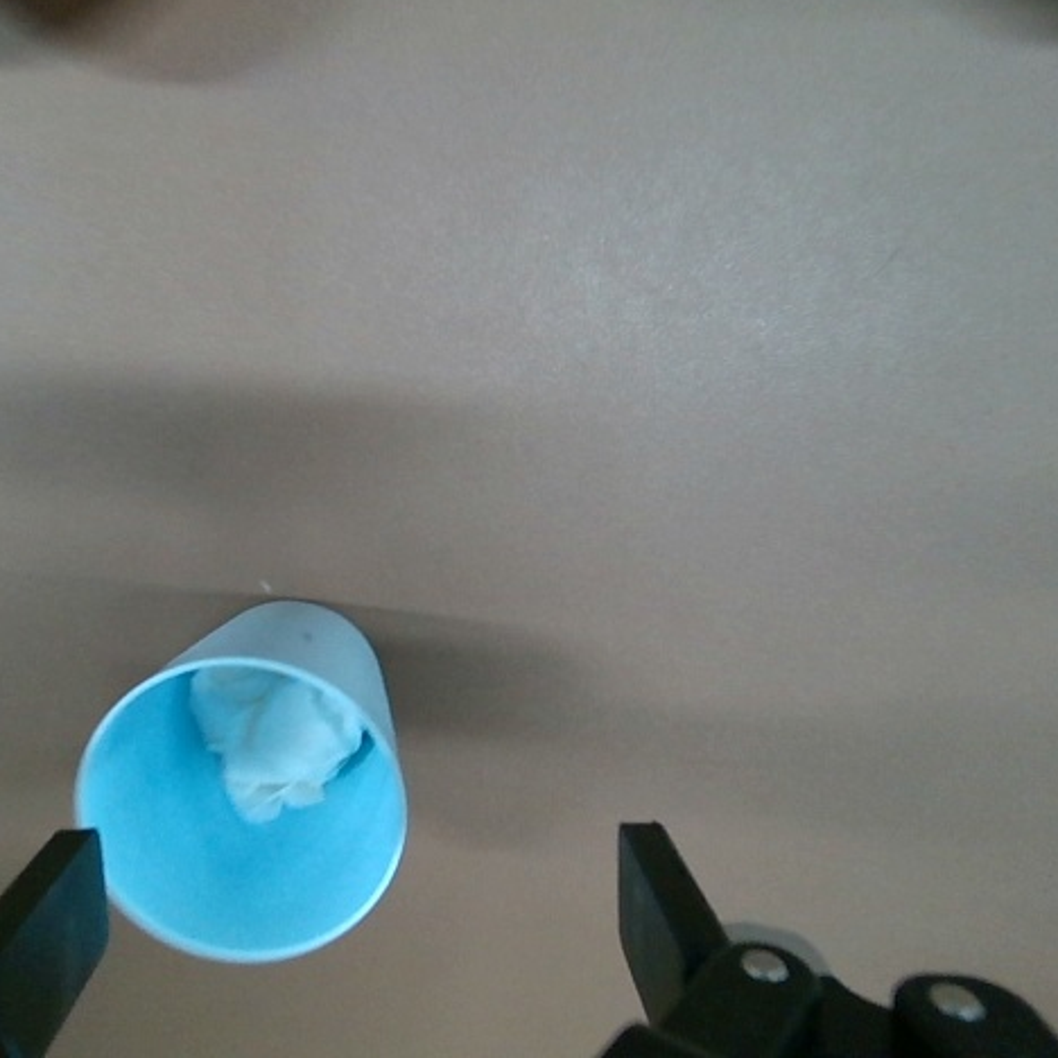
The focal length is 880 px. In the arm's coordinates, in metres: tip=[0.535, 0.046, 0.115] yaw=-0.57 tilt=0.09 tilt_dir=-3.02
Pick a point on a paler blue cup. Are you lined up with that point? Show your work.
Paler blue cup: at (222, 887)
Where the gripper would land: (394, 704)
Gap right in the picture ≈ -0.045 m
Gap up in the picture ≈ -0.047 m
Picture right, in the arm's axes = (cos(yaw), sin(yaw)) = (cos(-0.57), sin(-0.57)) = (0.842, -0.540)
Picture up, in the arm's axes = (-sin(yaw), cos(yaw)) = (0.540, 0.842)
Move = gap right × picture right + gap up × picture up = -0.045 × (0.842, -0.540) + (-0.047) × (0.540, 0.842) = (-0.063, -0.015) m
Target = tip + move = (0.535, 0.046) + (-0.063, -0.015) = (0.472, 0.031) m
Length of the move = √((-0.063)² + (-0.015)²) = 0.065 m
Lined up (within 0.02 m)? 0.065 ≥ 0.02, so no
